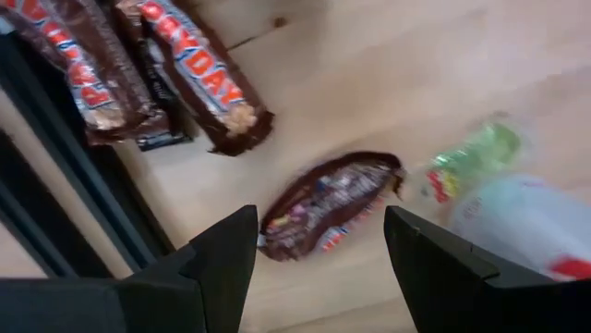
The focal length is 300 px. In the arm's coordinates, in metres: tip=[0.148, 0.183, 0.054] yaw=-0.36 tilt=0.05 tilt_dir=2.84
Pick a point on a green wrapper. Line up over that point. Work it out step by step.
Green wrapper: pixel (476, 152)
Where the gripper would land: (321, 163)
Gap right in the image ≈ 0.088 m
Gap up in the image ≈ 0.007 m
Image right, in the arm's axes = (cos(yaw), sin(yaw)) = (cos(-0.36), sin(-0.36)) = (0.936, -0.352)
Image up, in the arm's axes = (-sin(yaw), cos(yaw)) = (0.352, 0.936)
Move = gap right × image right + gap up × image up = 0.088 × (0.936, -0.352) + 0.007 × (0.352, 0.936) = (0.085, -0.024) m
Goal = tip + move = (0.148, 0.183) + (0.085, -0.024) = (0.233, 0.159) m
Distance to move = √(0.085² + (-0.024)²) = 0.088 m
Lined up before moving (within 0.02 m)? 0.088 ≥ 0.02, so no
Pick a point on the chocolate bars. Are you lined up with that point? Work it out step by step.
Chocolate bars: pixel (199, 68)
Where the gripper would land: (321, 163)
Gap right in the image ≈ -0.055 m
Gap up in the image ≈ 0.052 m
Image right, in the arm's axes = (cos(yaw), sin(yaw)) = (cos(-0.36), sin(-0.36)) = (0.936, -0.352)
Image up, in the arm's axes = (-sin(yaw), cos(yaw)) = (0.352, 0.936)
Move = gap right × image right + gap up × image up = -0.055 × (0.936, -0.352) + 0.052 × (0.352, 0.936) = (-0.033, 0.068) m
Goal = tip + move = (0.148, 0.183) + (-0.033, 0.068) = (0.115, 0.251) m
Distance to move = √((-0.033)² + 0.068²) = 0.076 m
Lined up (within 0.02 m)? 0.076 ≥ 0.02, so no
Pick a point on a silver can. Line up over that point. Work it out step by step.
Silver can: pixel (522, 227)
Where the gripper would land: (321, 163)
Gap right in the image ≈ 0.096 m
Gap up in the image ≈ -0.020 m
Image right, in the arm's axes = (cos(yaw), sin(yaw)) = (cos(-0.36), sin(-0.36)) = (0.936, -0.352)
Image up, in the arm's axes = (-sin(yaw), cos(yaw)) = (0.352, 0.936)
Move = gap right × image right + gap up × image up = 0.096 × (0.936, -0.352) + (-0.020) × (0.352, 0.936) = (0.083, -0.053) m
Goal = tip + move = (0.148, 0.183) + (0.083, -0.053) = (0.231, 0.130) m
Distance to move = √(0.083² + (-0.053)²) = 0.098 m
Lined up before moving (within 0.02 m)? 0.098 ≥ 0.02, so no
